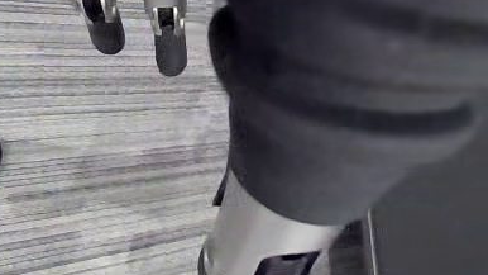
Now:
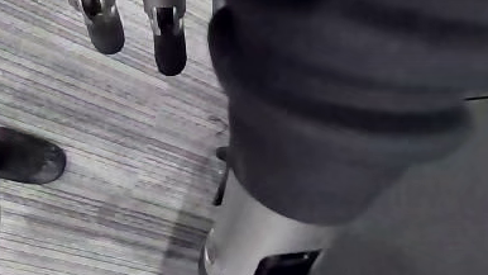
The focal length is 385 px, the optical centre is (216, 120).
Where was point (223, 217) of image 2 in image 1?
on the gripper
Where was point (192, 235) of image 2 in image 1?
hidden
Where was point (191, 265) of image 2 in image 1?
hidden
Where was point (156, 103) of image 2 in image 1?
hidden
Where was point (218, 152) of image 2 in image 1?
hidden
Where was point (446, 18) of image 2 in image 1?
on the gripper
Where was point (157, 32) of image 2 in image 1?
on the gripper
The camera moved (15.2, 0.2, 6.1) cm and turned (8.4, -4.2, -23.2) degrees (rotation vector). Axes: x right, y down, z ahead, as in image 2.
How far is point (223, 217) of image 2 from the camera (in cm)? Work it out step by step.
Same point in image 1: it moves with the camera, so can't triangulate
Estimated depth ≈ 11.8 cm
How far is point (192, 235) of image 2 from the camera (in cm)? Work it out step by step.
Same point in image 1: hidden, so can't triangulate
Estimated depth ≈ 65.8 cm
